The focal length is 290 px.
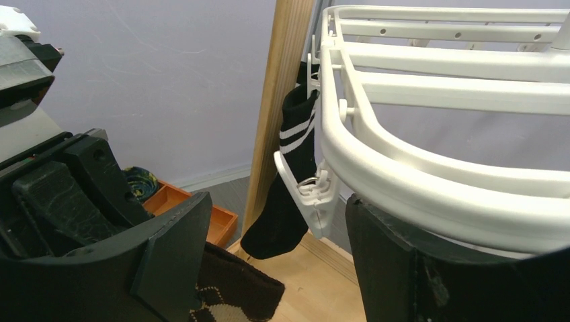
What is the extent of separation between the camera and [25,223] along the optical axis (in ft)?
0.480

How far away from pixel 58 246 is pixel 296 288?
44.5 centimetres

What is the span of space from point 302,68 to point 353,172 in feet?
0.915

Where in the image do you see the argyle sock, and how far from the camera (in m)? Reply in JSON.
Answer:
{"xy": [232, 292], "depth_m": 0.179}

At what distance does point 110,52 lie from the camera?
19.80 inches

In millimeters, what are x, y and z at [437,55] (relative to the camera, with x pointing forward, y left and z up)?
(199, -107, 76)

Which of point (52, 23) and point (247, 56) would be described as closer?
point (52, 23)

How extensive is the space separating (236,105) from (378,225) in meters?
0.655

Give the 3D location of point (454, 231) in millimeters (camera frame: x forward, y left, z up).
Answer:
(79, -48, -18)

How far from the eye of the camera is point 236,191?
72.3cm

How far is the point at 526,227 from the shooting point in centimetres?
7.2

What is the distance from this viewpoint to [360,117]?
0.351ft

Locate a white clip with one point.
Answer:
(314,194)

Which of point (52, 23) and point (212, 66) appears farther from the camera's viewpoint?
point (212, 66)

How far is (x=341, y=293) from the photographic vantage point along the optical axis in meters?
0.542

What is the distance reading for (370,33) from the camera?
253mm

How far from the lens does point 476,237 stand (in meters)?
0.078

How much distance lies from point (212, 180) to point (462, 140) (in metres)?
0.552

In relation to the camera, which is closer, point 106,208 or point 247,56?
point 106,208
